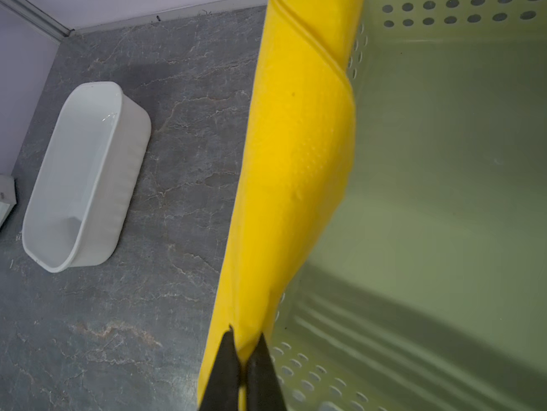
Input: Can you tell how far pixel (19, 136) is from the camera? Reply in plain English.
Output: 614 mm.
Input: Out of pixel (412, 82) and pixel (98, 135), which is closer in? Reply in plain English.
Output: It's pixel (412, 82).
Input: Give me the direct distance from pixel (75, 113) to pixel (488, 133). Reply in plain English.
Output: roughly 515 mm
Input: If you measured straight from pixel (412, 82) to pixel (327, 378) with a ruler, what would you get? Reply in plain English.
Output: ~228 mm
